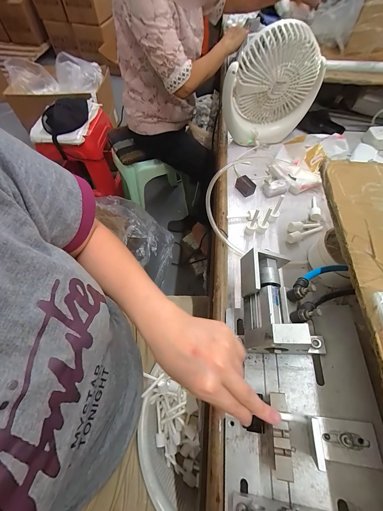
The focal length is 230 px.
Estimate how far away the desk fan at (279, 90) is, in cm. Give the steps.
Endpoints: (310, 27), (232, 138)
Real span ≈ 28.8 cm
Span in the image = √((310 - 232)² + (138 - 27)²) = 136 px
Depth = focal length × real span / span in the image = 230 × 28.8 / 136 = 48.7 cm
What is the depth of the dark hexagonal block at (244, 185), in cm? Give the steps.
Endpoints: (237, 178), (253, 194)
Real span ≈ 4.8 cm
Span in the image = √((253 - 237)² + (194 - 178)²) = 23 px
Depth = focal length × real span / span in the image = 230 × 4.8 / 23 = 48.0 cm
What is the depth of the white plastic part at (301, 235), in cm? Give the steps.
Endpoints: (286, 238), (322, 229)
Real span ≈ 7.0 cm
Span in the image = √((322 - 286)² + (238 - 229)²) = 37 px
Depth = focal length × real span / span in the image = 230 × 7.0 / 37 = 43.5 cm
